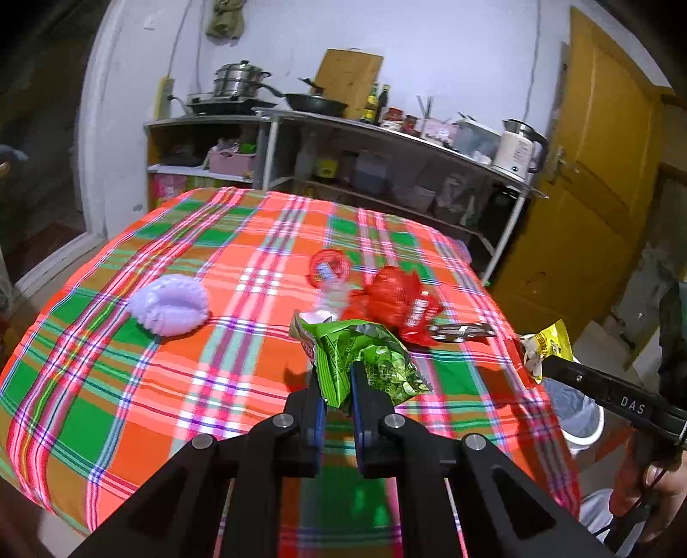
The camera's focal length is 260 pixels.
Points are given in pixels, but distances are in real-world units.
I'd like to know the distance between the spot at pixel 314,235 and the spot at pixel 369,334.
30.4 centimetres
I'd like to know the distance between the spot at pixel 449,179 and the spot at pixel 448,320.
96.3 centimetres
I'd like to know the distance between the spot at pixel 326,156 and the spot at pixel 357,224.
87.3 centimetres
Report the depth value at the spot at pixel 492,420.
19.0 centimetres
Distance from camera: which is greater, the spot at pixel 314,235 or the spot at pixel 449,179?
the spot at pixel 449,179
